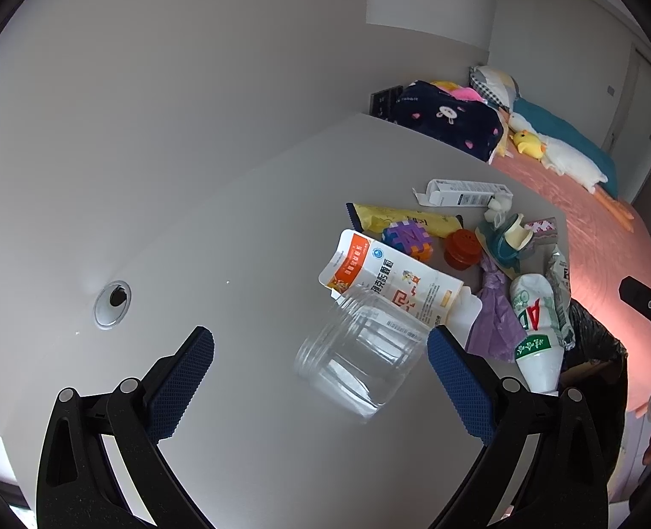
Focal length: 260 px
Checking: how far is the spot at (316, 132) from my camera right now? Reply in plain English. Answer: The z-distance from the camera to the spot at (316, 132) is 44 centimeters.
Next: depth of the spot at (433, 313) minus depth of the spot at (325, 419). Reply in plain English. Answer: The extra depth of the spot at (433, 313) over the spot at (325, 419) is 3 centimeters.
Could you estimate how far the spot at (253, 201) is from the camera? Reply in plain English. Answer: The z-distance from the camera to the spot at (253, 201) is 33 centimeters.
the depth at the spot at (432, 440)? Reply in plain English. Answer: Seen from the camera, the spot at (432, 440) lies at a depth of 17 centimeters.
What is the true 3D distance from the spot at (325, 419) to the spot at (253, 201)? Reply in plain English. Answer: The direct distance between the spot at (325, 419) and the spot at (253, 201) works out to 27 centimeters.
